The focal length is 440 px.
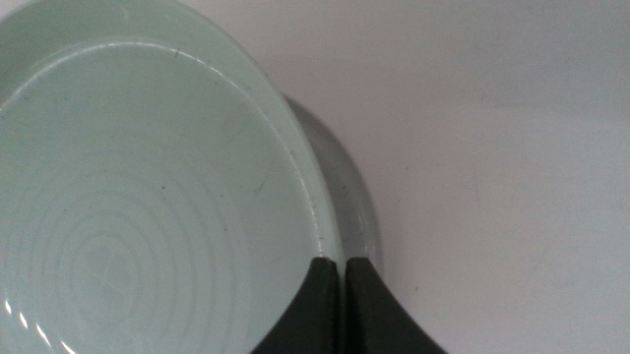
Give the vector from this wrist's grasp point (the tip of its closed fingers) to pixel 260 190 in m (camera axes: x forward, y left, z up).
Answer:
(0.036, 0.026, 0.027)

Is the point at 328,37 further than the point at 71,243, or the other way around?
the point at 328,37

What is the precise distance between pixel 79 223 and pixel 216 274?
5.9cm

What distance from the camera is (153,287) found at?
166mm

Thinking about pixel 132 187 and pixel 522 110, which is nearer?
pixel 132 187

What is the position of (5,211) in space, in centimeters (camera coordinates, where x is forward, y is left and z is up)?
(17.9, 12.4, -1.4)

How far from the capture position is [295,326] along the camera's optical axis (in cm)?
8.2

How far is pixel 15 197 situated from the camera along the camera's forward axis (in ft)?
0.583

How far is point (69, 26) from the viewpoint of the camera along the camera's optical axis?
0.560 ft

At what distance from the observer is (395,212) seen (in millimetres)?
204

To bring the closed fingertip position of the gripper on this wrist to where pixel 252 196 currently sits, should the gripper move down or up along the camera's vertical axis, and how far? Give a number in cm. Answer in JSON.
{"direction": "up", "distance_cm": 2.5}

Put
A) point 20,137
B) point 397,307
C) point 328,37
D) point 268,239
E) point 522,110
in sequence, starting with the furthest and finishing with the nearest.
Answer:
point 328,37
point 522,110
point 20,137
point 268,239
point 397,307

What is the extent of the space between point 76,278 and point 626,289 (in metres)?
0.219

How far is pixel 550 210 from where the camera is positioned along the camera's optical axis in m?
0.190

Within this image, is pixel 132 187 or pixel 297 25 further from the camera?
pixel 297 25

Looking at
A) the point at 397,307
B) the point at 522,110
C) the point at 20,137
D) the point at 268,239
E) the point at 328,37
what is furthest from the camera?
the point at 328,37

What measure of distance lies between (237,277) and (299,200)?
0.116ft

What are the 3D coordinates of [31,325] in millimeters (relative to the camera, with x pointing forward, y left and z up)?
(177, 113, -60)

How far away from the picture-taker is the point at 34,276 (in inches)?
6.96

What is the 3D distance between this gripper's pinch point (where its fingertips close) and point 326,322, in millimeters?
34

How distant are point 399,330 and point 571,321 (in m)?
0.141

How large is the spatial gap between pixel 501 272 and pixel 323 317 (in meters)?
0.133

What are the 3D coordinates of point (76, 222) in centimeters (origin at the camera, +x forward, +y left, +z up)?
(17.2, 9.2, -1.8)

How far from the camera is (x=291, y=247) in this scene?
0.153 meters

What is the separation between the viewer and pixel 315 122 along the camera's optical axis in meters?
0.217

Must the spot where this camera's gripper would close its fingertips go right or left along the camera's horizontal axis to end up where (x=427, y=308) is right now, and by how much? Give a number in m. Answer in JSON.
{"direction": "right", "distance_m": 0.043}

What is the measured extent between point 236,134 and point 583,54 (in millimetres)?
154
